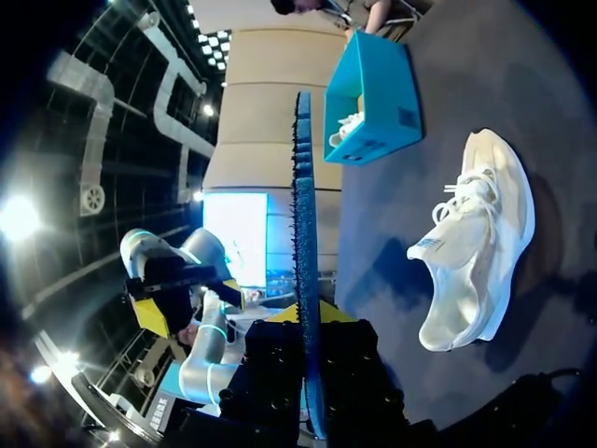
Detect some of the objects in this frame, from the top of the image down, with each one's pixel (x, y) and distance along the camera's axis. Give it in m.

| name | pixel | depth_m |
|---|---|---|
| teal shoe box | [377, 68] | 0.302 |
| white sneaker | [348, 124] | 0.505 |
| bright display screen | [238, 220] | 1.795 |

